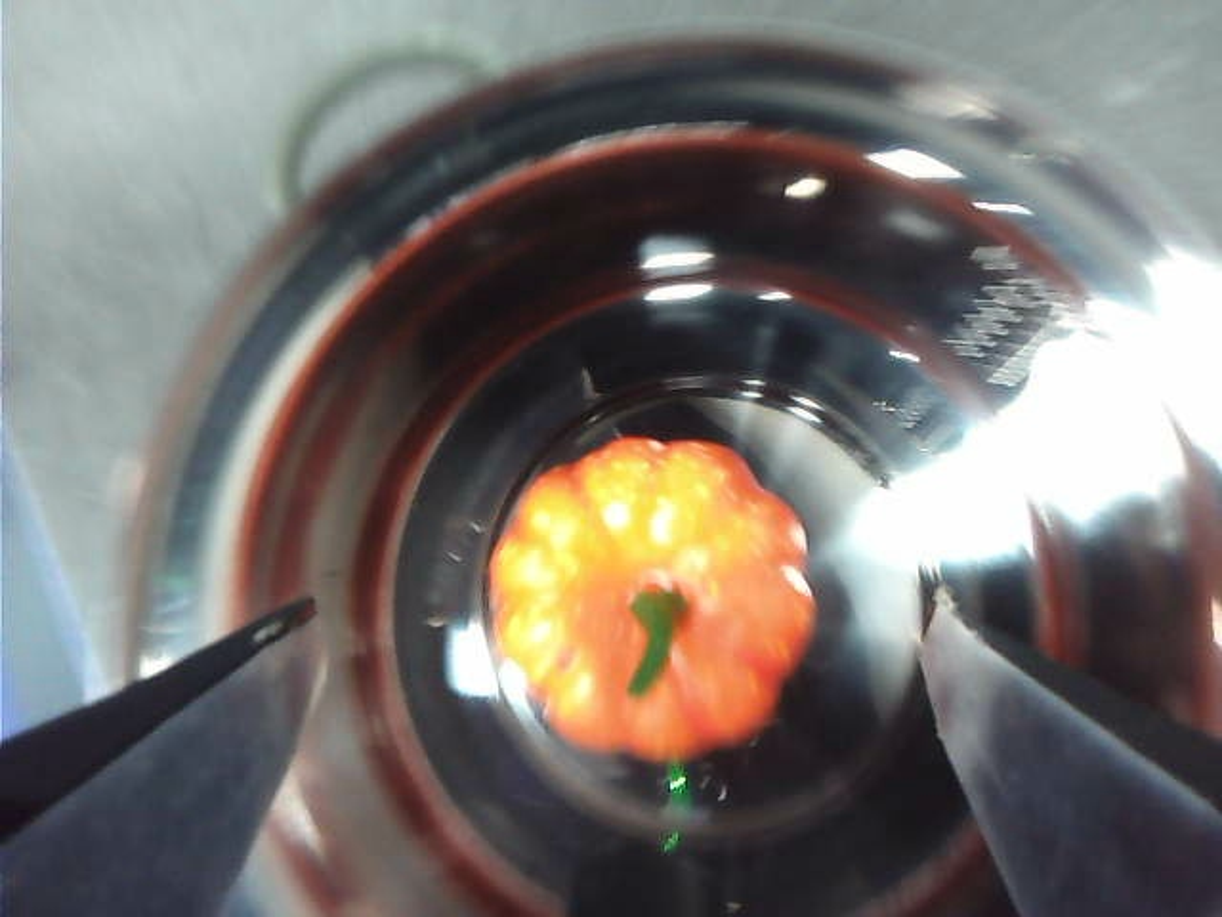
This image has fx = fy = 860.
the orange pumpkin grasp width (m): 0.077
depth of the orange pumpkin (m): 0.191
